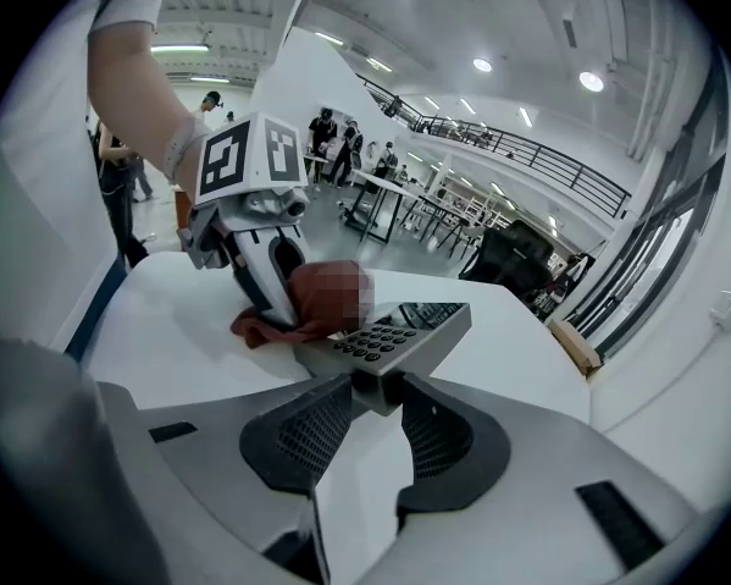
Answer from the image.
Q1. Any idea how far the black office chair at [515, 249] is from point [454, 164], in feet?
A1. 17.9

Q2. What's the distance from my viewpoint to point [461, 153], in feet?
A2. 13.4

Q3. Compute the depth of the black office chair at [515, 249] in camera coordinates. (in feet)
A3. 3.0

